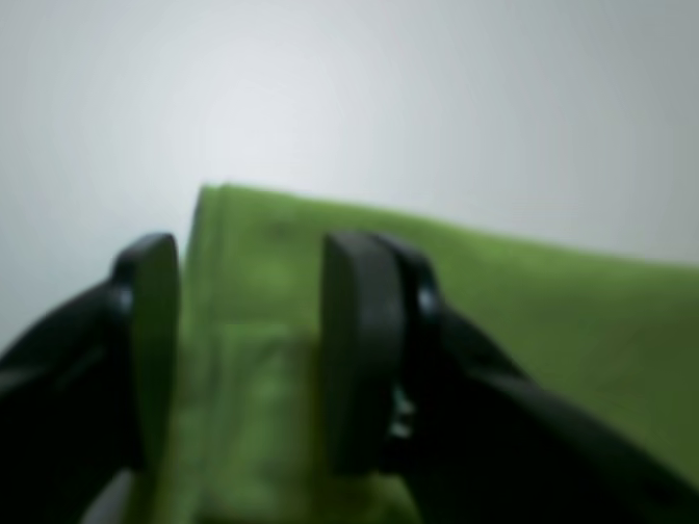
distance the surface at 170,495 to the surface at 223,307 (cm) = 4.8
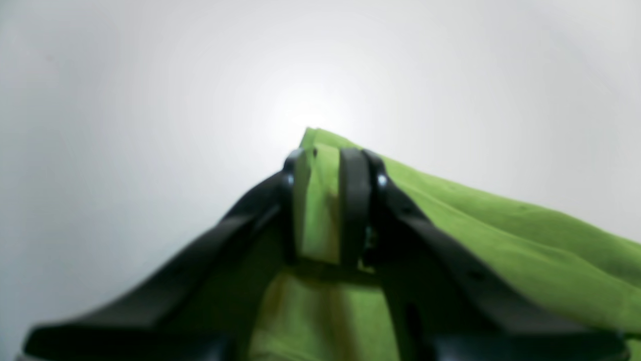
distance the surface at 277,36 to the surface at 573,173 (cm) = 22.2
